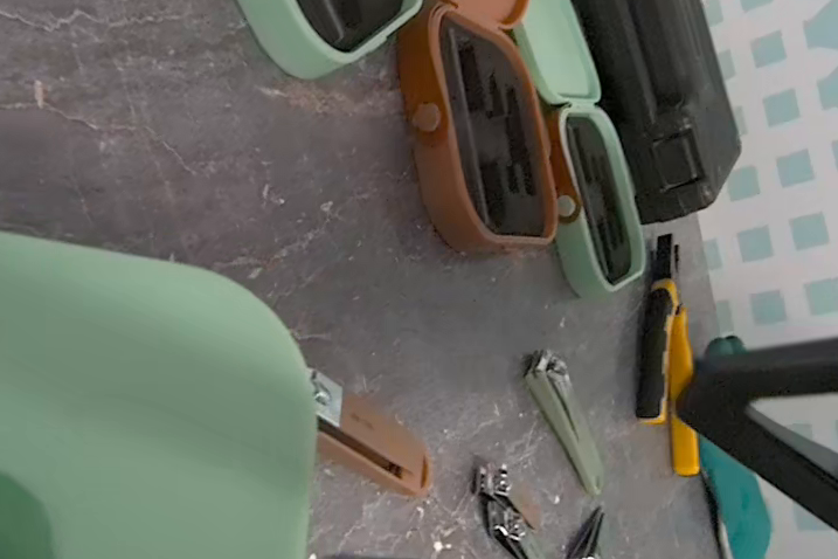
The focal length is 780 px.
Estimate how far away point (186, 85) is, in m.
0.241
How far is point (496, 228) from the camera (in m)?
0.359
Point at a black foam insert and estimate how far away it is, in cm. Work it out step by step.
Location: (479, 73)
Opposite edges: (476, 34), (516, 235)
Apparent size = sqrt((516 - 476)^2 + (235 - 34)^2) = 205 px
Physical size: about 9.5 cm
Distance from the camera = focal length * physical size / apparent size = 780 * 9.5 / 205 = 36.1 cm
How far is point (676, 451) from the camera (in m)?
0.537
